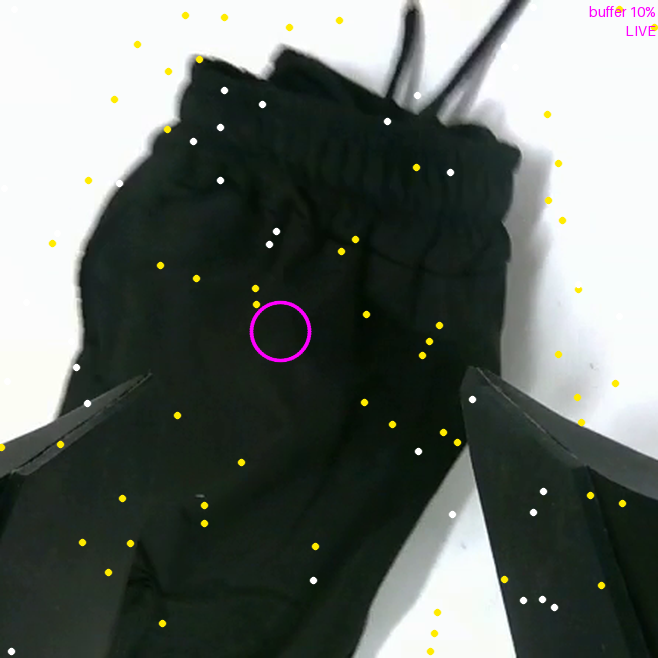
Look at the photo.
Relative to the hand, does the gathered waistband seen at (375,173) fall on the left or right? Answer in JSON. {"estimate": "right"}
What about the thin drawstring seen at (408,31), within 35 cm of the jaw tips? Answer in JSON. {"estimate": true}
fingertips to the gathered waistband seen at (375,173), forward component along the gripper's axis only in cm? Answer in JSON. {"estimate_cm": 9.1}
